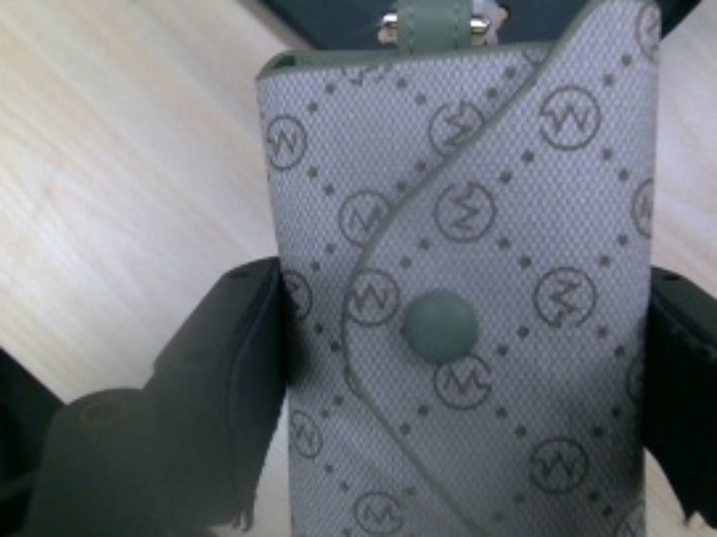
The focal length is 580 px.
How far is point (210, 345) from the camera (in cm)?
7.2
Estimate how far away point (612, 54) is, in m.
0.069
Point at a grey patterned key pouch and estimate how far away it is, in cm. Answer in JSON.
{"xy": [461, 154], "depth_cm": 7.3}
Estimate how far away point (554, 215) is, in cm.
7.3
